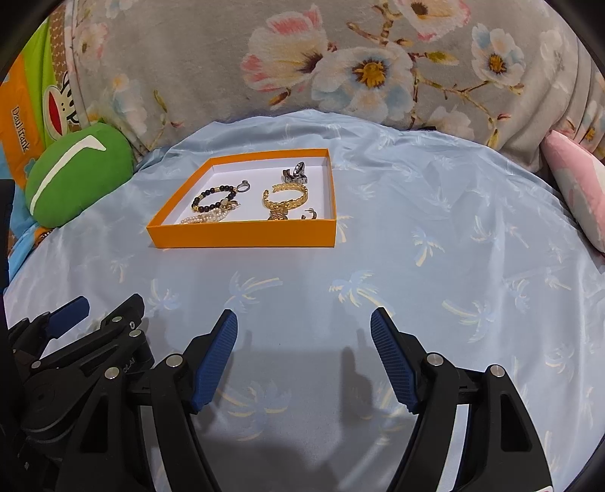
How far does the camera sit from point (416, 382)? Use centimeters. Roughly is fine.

around 6 cm

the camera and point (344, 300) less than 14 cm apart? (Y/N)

N

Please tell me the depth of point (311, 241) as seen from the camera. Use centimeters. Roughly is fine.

around 22 cm

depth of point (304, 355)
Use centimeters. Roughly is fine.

around 14 cm

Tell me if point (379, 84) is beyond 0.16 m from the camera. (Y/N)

Y

